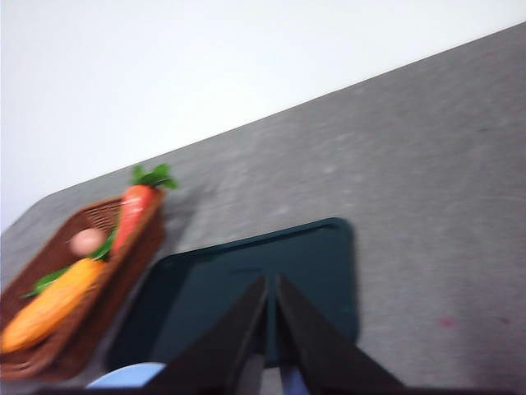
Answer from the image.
Q: Does the TCP fall short of the corn at (49,307) after 20 inches along its heading? Yes or no?
A: No.
Q: The corn at (49,307) — how much sideways and how much up or down to line up?
A: Left by 10.3 inches / down by 8.3 inches.
